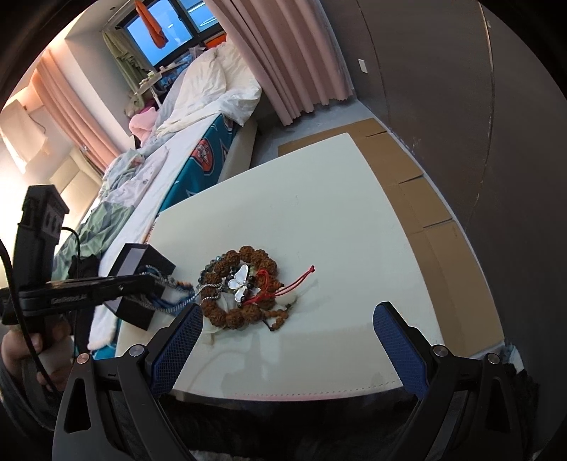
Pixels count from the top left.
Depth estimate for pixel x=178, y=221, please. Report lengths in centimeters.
40 cm
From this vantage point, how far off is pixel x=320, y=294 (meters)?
0.19 m
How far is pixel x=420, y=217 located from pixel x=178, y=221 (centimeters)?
76 cm
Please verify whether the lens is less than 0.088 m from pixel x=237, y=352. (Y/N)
N
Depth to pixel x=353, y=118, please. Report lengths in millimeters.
1269 mm
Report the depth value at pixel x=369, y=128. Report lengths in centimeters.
112 cm
